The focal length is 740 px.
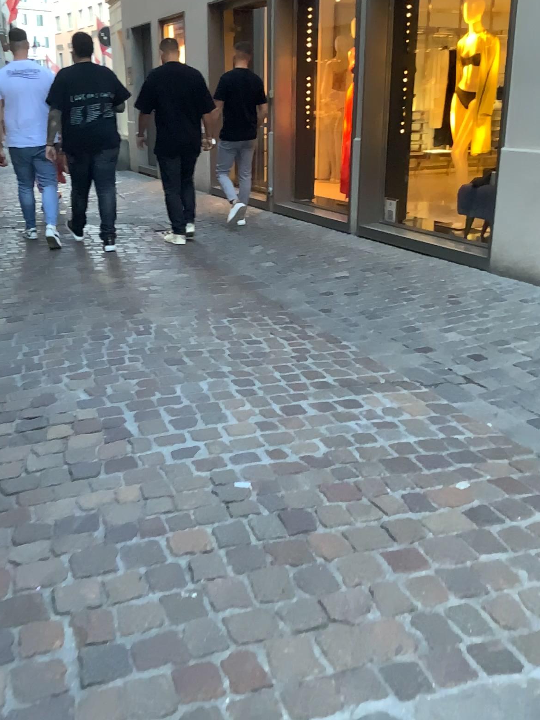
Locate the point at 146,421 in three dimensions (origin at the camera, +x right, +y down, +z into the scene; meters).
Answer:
(-0.48, 0.24, 2.87)

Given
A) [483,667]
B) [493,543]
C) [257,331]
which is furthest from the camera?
[257,331]

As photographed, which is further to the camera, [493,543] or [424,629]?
[493,543]

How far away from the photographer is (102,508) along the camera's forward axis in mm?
2260

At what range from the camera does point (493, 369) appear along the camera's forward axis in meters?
3.57

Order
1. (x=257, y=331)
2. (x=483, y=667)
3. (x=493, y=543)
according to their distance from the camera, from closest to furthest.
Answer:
(x=483, y=667) < (x=493, y=543) < (x=257, y=331)

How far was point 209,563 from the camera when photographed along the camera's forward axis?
1991 millimetres

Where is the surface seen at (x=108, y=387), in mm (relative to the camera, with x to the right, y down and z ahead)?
(-707, 118, 3227)

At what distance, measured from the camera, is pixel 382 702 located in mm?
1566

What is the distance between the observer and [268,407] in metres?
3.01

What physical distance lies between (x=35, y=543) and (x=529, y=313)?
3265 mm

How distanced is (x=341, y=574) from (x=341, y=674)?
348 mm

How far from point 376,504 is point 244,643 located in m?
0.73

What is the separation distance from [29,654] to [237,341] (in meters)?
2.34

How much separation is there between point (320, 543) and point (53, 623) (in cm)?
74

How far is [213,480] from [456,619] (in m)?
0.90

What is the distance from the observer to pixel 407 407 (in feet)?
10.1

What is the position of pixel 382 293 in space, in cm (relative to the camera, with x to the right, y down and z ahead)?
(75, -44, 490)

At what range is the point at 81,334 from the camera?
156 inches

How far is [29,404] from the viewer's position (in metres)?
3.06

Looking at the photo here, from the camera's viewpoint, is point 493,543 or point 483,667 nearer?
point 483,667

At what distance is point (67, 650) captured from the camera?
169 centimetres

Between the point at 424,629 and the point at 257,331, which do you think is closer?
the point at 424,629
